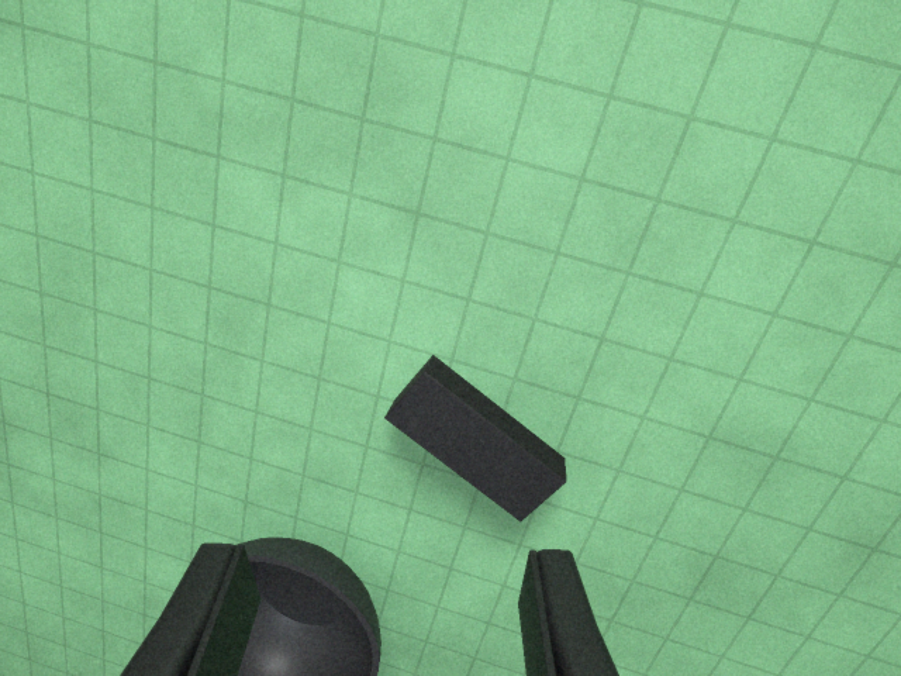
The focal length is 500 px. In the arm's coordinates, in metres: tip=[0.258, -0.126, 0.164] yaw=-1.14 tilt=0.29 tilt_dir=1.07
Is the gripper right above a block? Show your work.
Block: pixel (477, 440)
Going straight down, the gripper lands at: (438, 433)
Error right in the picture ≈ 0.015 m
Error up in the picture ≈ 0.000 m
Picture right, in the arm's axes = (cos(yaw), sin(yaw)) = (cos(-1.14), sin(-1.14)) = (0.418, -0.909)
Picture up, in the arm's axes = (-sin(yaw), cos(yaw)) = (0.909, 0.418)
Move = error right × picture right + error up × picture up = 0.015 × (0.418, -0.909) + 0.000 × (0.909, 0.418) = (0.006, -0.014) m
Target = tip + move = (0.258, -0.126) + (0.006, -0.014) = (0.264, -0.140) m
Distance to move = √(0.006² + (-0.014)²) = 0.015 m
Lined up (within 0.02 m)? 0.015 < 0.02, so yes
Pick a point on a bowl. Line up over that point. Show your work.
Bowl: pixel (309, 614)
Going straight down, the gripper lands at: (438, 433)
Error right in the picture ≈ -0.064 m
Error up in the picture ≈ -0.120 m
Picture right, in the arm's axes = (cos(yaw), sin(yaw)) = (cos(-1.14), sin(-1.14)) = (0.418, -0.909)
Picture up, in the arm's axes = (-sin(yaw), cos(yaw)) = (0.909, 0.418)
Move = error right × picture right + error up × picture up = -0.064 × (0.418, -0.909) + (-0.120) × (0.909, 0.418) = (-0.136, 0.008) m
Target = tip + move = (0.258, -0.126) + (-0.136, 0.008) = (0.122, -0.118) m
Distance to move = √((-0.136)² + 0.008²) = 0.136 m
Lined up to begin with (within 0.02 m)? 0.136 ≥ 0.02, so no
